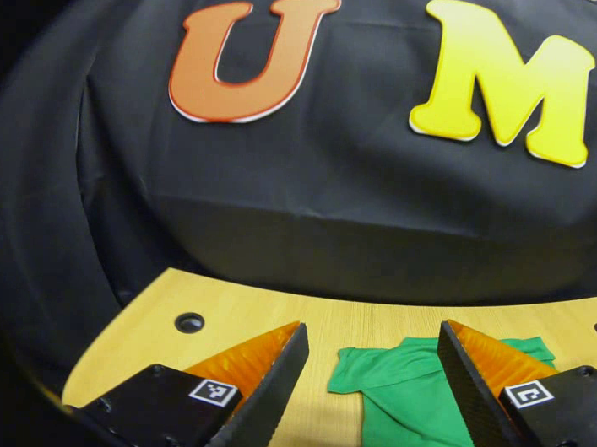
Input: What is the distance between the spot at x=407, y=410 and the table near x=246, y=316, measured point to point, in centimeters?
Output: About 29.4 centimeters apart.
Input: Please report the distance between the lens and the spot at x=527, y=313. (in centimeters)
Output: I'd estimate 35.0 centimeters.
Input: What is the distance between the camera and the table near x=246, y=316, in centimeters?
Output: That's 42.5 centimeters.
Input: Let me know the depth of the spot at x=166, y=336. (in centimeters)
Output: 36.0 centimeters from the camera.
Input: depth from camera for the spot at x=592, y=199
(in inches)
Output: The depth is 10.6 inches.
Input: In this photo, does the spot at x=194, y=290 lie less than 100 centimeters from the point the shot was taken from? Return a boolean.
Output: true
